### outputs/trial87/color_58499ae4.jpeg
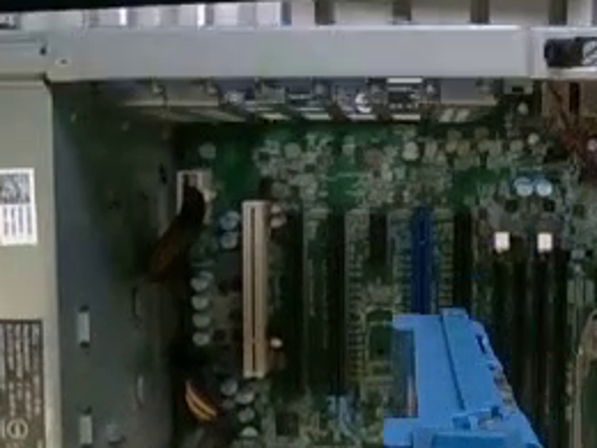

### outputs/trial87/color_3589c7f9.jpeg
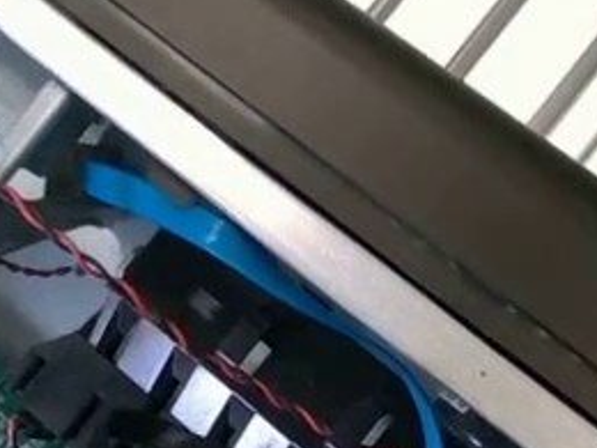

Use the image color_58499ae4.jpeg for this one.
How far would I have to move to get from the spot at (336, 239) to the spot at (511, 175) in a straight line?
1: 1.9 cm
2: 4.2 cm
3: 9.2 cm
3
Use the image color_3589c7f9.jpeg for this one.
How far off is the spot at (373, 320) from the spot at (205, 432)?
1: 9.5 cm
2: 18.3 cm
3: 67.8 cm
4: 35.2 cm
1
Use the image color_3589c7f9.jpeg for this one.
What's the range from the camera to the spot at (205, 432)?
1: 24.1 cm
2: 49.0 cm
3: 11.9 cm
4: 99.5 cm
1
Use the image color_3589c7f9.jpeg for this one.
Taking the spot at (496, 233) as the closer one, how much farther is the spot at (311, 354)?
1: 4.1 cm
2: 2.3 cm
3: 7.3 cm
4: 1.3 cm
3
